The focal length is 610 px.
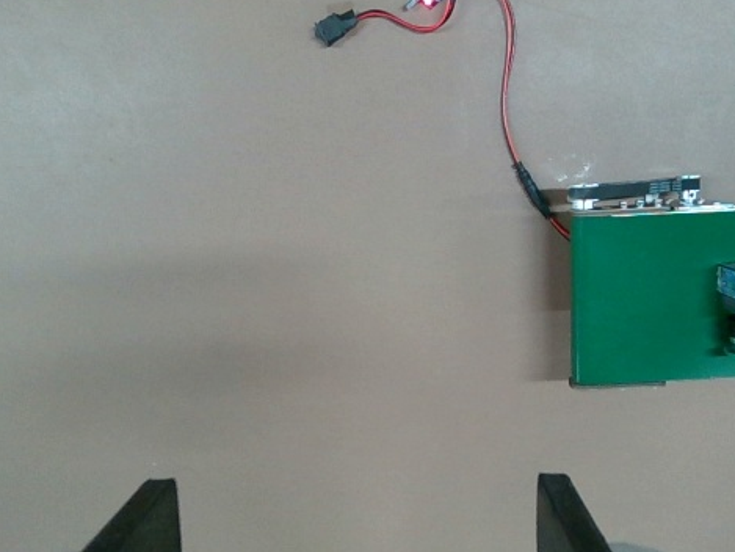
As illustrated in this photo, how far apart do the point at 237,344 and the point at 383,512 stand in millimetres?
233

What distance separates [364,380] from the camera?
24.07 inches

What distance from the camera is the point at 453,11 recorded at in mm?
531

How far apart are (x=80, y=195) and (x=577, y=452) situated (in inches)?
21.73

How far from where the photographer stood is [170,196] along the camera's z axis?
0.58m

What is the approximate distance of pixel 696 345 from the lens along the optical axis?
20.04 inches

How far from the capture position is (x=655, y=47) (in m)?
0.53

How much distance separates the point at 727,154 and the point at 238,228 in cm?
46.4

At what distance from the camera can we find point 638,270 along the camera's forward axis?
0.50 m

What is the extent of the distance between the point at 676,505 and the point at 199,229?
0.56m

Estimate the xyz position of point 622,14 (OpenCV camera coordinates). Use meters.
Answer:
(0.228, -0.233, 0.521)

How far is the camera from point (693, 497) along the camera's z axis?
615 millimetres

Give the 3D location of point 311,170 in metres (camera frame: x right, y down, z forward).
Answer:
(-0.052, -0.099, 0.571)

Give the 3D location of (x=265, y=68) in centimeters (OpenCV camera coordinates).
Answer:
(-9.2, -18.9, 55.3)

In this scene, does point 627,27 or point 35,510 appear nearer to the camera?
point 627,27

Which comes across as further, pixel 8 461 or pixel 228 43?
pixel 8 461

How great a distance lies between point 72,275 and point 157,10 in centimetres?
26.5

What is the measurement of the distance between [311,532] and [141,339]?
0.27 meters

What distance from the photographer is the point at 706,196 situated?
0.55m

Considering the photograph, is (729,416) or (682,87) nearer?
(682,87)

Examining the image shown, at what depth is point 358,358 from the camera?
607 mm

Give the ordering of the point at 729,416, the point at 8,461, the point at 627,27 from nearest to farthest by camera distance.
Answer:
the point at 627,27
the point at 729,416
the point at 8,461

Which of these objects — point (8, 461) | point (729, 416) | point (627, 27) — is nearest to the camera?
point (627, 27)
